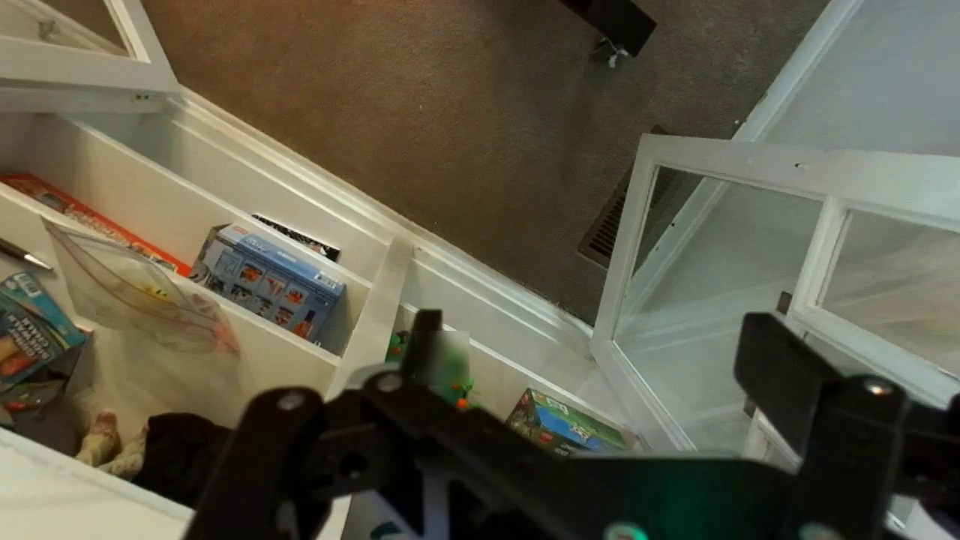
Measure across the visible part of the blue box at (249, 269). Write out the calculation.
True size ≈ 19.9 cm
Opposite edges: (204, 246), (330, 312)
Size in the image = sqrt((330 - 204)^2 + (312 - 246)^2) = 142 px
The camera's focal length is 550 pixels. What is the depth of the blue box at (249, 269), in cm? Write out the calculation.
Distance from the camera = focal length * true size / size in the image = 550 * 19.9 / 142 = 77.1 cm
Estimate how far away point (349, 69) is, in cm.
117.1
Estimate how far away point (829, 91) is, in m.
1.09
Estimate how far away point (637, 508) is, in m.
0.07
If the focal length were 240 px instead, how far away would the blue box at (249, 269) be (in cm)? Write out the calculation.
Distance from the camera = focal length * true size / size in the image = 240 * 19.9 / 142 = 33.6 cm
